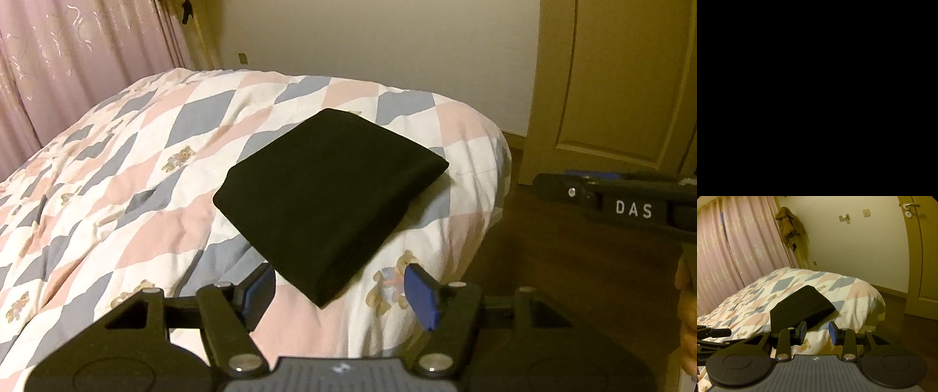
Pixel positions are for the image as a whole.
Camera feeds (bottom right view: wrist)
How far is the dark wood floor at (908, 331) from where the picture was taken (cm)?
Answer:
75.2 centimeters
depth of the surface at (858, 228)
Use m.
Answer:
1.167 meters
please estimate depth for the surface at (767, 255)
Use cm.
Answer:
196.6 centimeters
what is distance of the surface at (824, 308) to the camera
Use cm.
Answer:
37.3 centimeters
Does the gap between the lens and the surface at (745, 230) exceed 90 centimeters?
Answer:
yes
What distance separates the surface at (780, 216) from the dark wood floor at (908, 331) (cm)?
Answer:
259.0 centimeters
